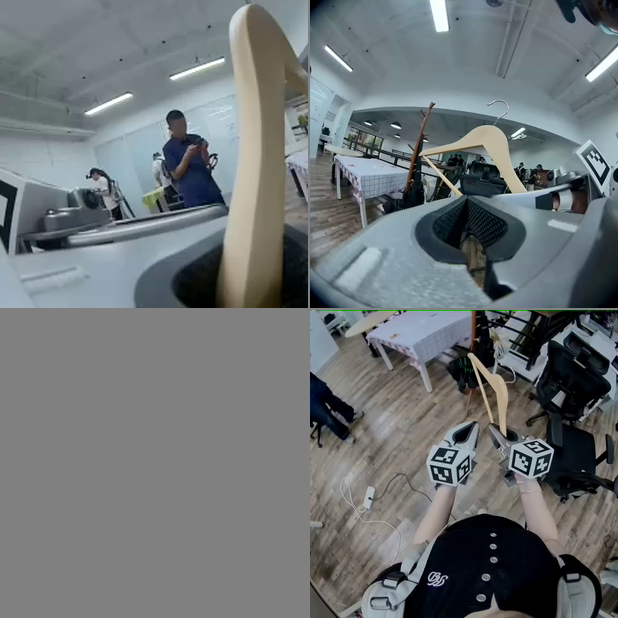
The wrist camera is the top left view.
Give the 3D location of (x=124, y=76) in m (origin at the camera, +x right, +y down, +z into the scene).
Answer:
(-0.813, -1.821, 4.909)

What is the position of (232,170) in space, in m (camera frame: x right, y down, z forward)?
(1.805, 0.446, 4.471)

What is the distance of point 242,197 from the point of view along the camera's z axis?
0.252 ft

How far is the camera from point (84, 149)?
6190 millimetres

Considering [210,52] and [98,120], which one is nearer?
[210,52]

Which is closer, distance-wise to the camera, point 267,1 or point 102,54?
point 267,1

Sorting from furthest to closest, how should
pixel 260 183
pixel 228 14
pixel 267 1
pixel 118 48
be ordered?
pixel 118 48, pixel 228 14, pixel 267 1, pixel 260 183

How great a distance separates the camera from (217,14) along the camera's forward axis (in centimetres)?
316.8

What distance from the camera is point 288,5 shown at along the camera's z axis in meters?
1.941

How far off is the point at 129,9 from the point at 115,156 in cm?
375.0

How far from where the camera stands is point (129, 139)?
564.3 cm

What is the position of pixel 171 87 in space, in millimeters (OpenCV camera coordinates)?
(389, -1748, 5148)

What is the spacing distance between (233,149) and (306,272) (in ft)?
15.578

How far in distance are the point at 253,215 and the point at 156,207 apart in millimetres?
4371

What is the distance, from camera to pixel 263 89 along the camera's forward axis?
0.080m

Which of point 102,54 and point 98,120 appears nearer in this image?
point 102,54

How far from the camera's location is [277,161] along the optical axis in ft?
0.242

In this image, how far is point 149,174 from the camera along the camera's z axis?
17.765 feet

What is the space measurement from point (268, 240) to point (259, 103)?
0.209ft

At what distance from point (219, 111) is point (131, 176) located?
287.0 cm

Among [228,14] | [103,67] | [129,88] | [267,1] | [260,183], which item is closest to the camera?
[260,183]

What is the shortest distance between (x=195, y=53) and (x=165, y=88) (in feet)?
4.251

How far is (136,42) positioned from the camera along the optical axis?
3918 millimetres
